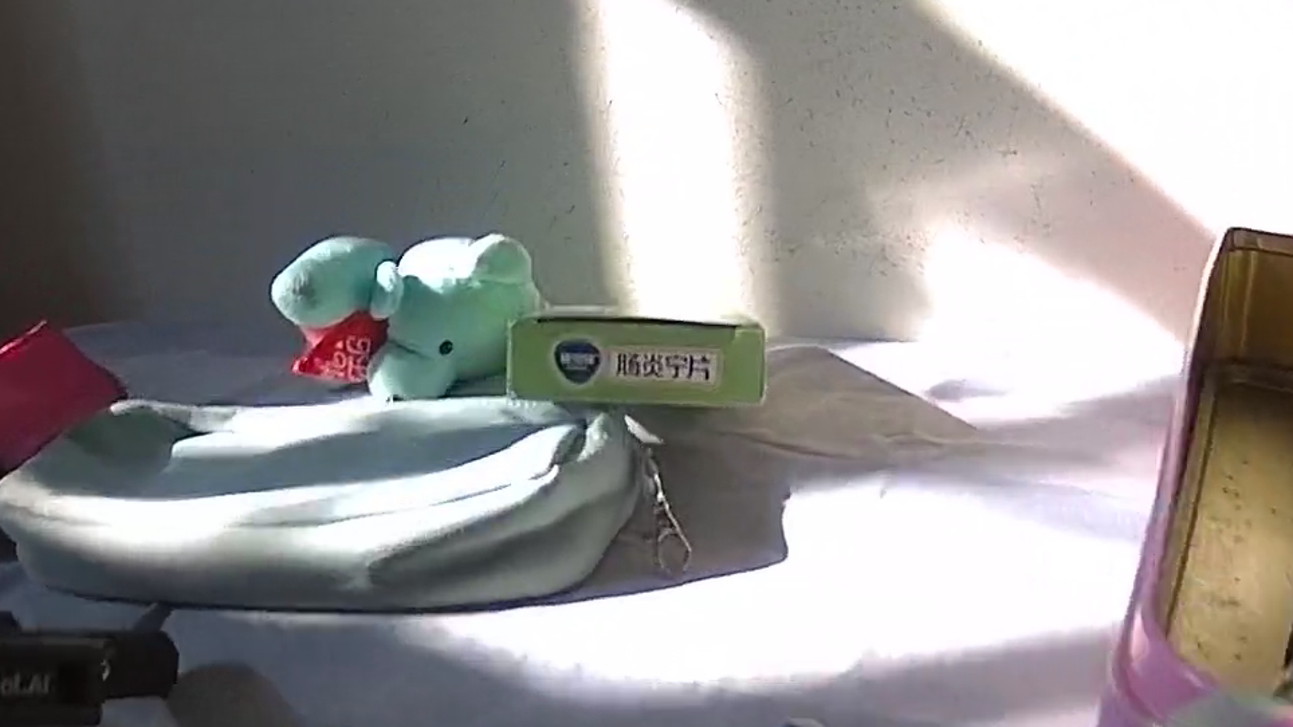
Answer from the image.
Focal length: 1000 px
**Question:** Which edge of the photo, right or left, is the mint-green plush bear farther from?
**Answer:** right

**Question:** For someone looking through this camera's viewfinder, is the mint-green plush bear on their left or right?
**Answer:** left

